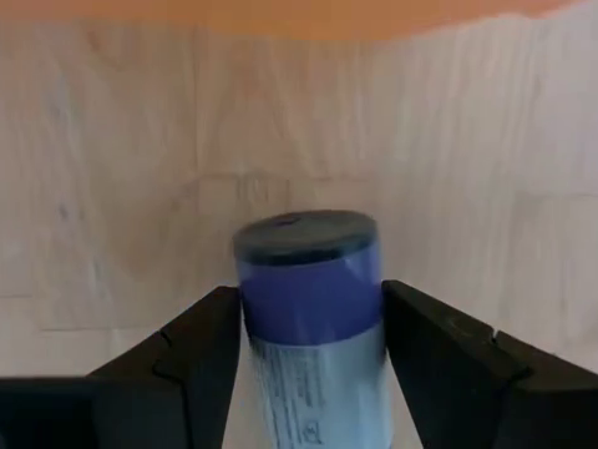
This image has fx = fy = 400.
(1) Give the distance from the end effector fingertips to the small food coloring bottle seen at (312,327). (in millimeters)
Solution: About 24 millimeters
